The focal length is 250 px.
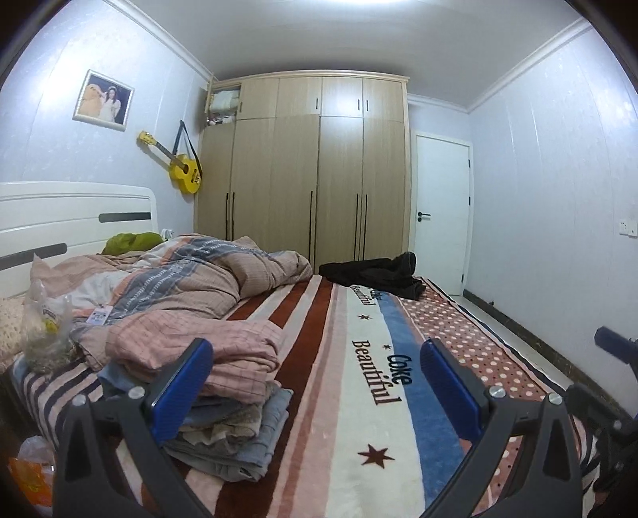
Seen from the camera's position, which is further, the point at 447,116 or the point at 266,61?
the point at 447,116

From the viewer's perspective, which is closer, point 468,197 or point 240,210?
point 240,210

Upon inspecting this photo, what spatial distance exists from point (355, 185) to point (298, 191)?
530 millimetres

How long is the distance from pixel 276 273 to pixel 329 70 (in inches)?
86.43

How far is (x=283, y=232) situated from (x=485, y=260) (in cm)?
228.0

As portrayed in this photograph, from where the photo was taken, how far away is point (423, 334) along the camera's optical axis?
0.734 meters

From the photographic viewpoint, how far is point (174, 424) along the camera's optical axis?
2.73 inches

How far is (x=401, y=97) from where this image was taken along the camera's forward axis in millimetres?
1921

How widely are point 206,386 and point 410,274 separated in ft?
3.477

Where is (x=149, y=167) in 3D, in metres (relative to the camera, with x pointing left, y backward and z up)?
(1.377, -1.526, 0.825)

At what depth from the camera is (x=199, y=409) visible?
10.02 inches

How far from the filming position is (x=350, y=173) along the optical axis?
2127 millimetres

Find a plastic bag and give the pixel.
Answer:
(46, 330)

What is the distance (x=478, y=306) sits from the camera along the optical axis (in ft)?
7.849

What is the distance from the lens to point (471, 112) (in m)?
2.258

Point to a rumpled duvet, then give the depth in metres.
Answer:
(207, 279), 0.884 metres

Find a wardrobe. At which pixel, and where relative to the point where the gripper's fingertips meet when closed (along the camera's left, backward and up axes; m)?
(302, 179), offset (0.138, -2.035, 0.859)

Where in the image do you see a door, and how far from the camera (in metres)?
(440, 210), 2.659 metres

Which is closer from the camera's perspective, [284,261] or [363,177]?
[284,261]

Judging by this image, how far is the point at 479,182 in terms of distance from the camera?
7.780 feet

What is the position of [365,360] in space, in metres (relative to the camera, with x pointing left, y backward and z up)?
(-0.124, -0.601, -0.240)
